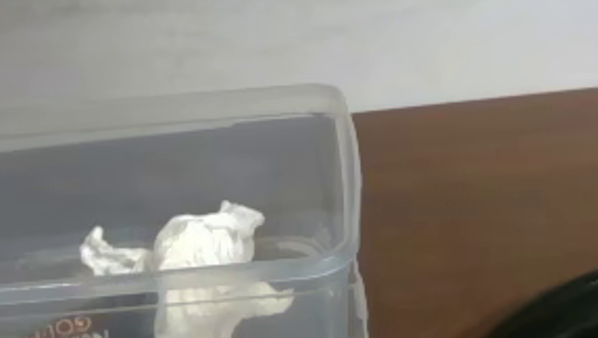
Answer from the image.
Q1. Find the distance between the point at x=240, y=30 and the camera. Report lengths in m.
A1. roughly 0.604m

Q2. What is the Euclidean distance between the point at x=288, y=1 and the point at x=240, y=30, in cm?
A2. roughly 4.9cm

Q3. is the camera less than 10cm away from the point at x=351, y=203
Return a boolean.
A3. false

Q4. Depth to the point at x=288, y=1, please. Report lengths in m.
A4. roughly 0.594m

